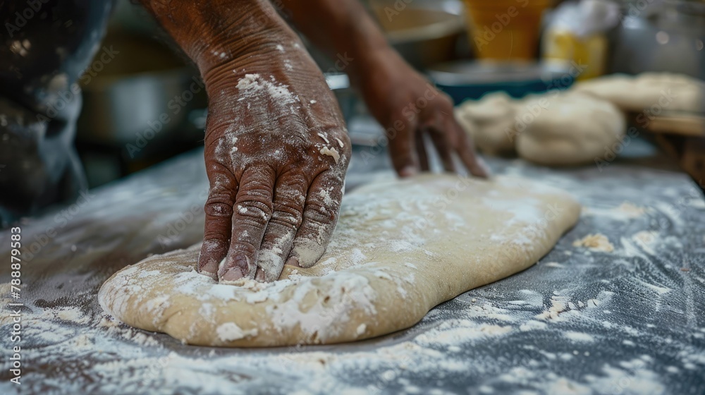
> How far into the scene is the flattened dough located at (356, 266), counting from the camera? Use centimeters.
72.7 cm
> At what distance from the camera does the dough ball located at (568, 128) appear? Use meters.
1.089 m
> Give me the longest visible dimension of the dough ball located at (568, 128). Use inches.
5.0 in
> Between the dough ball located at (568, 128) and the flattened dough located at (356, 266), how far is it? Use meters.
0.460 m
